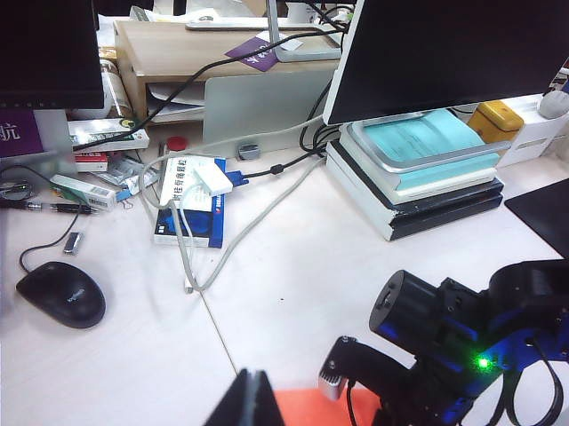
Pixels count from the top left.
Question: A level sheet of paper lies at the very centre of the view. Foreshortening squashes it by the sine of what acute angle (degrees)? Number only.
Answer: 45

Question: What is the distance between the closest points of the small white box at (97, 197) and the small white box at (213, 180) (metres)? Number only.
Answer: 0.125

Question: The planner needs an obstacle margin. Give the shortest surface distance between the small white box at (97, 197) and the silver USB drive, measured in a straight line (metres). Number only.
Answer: 0.054

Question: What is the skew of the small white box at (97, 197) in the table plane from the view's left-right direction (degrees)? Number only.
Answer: 11

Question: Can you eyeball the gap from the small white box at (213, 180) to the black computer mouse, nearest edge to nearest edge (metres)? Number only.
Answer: 0.215

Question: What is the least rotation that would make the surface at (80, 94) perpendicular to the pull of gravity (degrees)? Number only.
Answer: 78

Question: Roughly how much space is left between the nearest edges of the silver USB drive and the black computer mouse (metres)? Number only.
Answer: 0.036

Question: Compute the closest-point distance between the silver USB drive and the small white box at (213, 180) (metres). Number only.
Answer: 0.185

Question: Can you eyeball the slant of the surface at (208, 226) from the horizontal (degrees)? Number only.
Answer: 3

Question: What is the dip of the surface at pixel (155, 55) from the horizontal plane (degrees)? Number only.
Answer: 0

